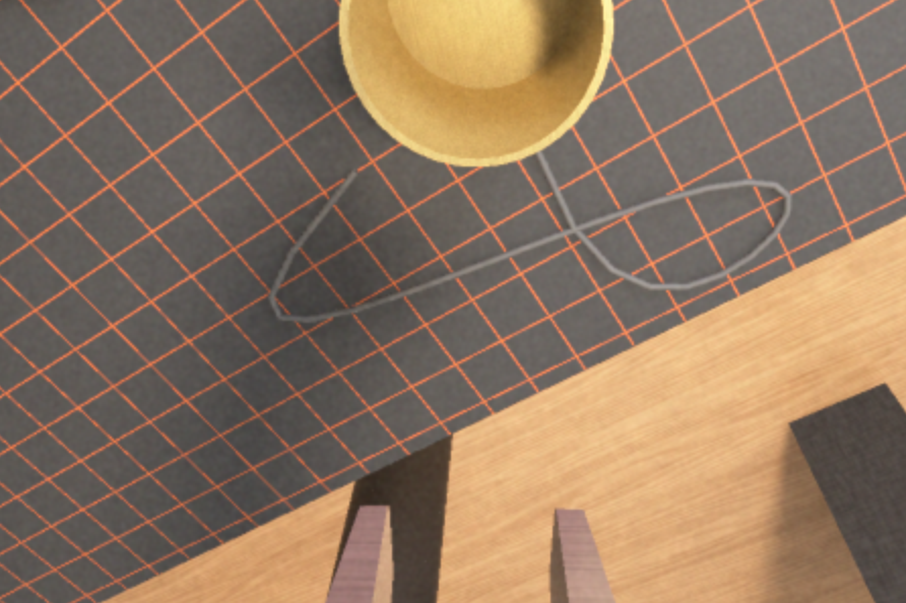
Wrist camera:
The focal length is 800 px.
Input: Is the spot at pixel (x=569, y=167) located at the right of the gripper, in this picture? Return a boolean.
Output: True
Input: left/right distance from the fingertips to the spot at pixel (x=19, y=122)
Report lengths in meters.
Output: Should be 0.226 m left.
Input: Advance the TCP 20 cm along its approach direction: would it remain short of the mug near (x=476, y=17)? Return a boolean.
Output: True
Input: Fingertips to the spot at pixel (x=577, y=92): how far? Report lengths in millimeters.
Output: The fingertips are 223 mm from the spot at pixel (x=577, y=92).
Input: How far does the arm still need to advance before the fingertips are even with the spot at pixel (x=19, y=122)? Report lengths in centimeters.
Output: 31.7 cm forward.
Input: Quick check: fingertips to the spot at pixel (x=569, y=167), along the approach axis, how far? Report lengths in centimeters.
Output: Estimated 30.9 cm.
